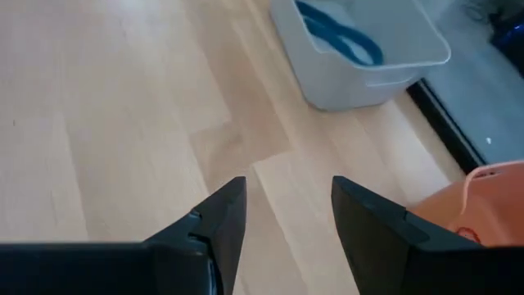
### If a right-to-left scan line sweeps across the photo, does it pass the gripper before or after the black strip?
After

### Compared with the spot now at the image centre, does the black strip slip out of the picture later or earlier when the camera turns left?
Earlier

